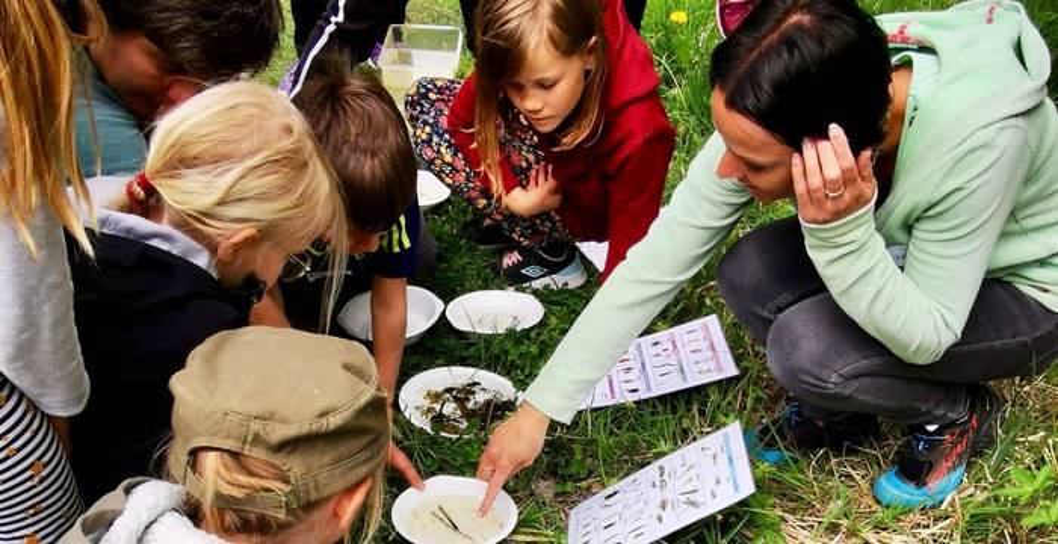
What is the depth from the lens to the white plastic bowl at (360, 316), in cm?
255.1
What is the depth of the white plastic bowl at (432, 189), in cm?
320.7
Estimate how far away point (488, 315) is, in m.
2.658
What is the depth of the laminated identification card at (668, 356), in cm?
231.2
